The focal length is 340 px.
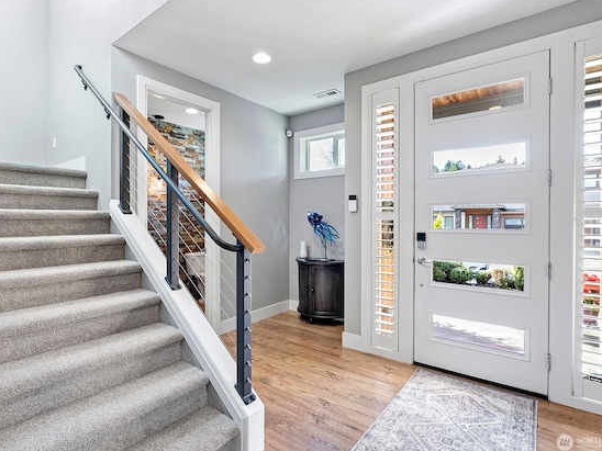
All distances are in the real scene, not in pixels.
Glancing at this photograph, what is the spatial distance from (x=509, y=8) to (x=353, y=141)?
4.76 feet

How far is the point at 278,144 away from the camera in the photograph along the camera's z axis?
448cm

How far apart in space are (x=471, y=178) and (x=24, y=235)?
10.4 ft

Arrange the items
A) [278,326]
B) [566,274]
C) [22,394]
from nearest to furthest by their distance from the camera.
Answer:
[22,394] → [566,274] → [278,326]

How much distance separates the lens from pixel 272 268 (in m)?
4.36

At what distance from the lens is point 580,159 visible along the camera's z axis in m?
2.27

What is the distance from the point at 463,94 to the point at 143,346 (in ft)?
9.38

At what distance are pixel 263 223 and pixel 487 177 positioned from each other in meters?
2.51

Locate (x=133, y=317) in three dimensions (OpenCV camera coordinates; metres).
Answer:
(-1.00, 0.55, 1.96)

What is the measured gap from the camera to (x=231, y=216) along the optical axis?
67.0 inches

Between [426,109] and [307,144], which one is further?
[307,144]

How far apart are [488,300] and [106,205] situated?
3.07m

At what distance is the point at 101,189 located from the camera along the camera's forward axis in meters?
2.70

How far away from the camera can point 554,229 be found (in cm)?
235

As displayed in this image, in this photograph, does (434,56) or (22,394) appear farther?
(434,56)

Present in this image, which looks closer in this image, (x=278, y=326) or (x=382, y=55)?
(x=382, y=55)

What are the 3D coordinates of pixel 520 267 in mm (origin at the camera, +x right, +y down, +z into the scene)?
(1566, 300, 2485)

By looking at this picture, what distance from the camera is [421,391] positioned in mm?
2465

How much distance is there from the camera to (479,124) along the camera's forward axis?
2633 mm

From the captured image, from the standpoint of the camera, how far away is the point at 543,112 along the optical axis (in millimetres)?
2390

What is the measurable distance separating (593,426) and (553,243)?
1123 mm

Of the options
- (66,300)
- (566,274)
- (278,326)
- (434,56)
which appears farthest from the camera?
(278,326)

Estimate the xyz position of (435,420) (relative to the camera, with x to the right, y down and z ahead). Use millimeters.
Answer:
(823, 1204, 2101)
